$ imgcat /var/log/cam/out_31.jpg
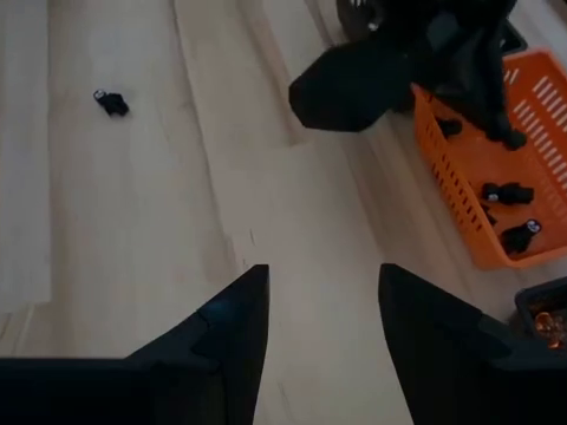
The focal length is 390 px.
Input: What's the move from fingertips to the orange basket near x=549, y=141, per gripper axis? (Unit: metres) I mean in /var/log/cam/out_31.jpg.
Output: 0.199m to the right / 0.005m up / 0.208m forward
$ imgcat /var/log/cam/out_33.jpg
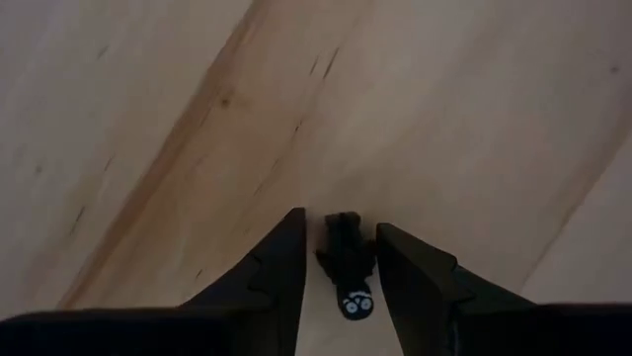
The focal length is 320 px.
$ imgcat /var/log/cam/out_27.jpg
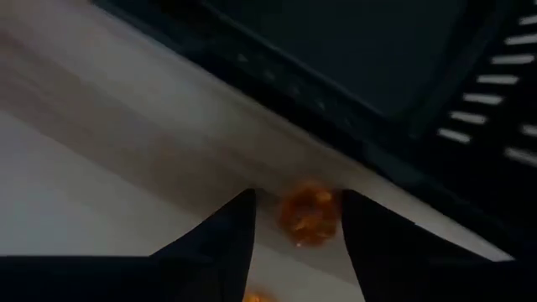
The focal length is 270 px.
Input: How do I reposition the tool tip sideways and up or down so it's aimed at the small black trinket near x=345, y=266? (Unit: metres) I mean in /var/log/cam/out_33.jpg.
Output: 0.001m to the left / 0.008m down
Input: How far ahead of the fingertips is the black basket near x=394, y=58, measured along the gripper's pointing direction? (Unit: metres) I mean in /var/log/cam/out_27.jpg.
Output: 0.007m
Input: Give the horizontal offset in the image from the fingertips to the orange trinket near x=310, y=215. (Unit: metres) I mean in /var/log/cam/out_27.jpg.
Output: 0.005m to the right
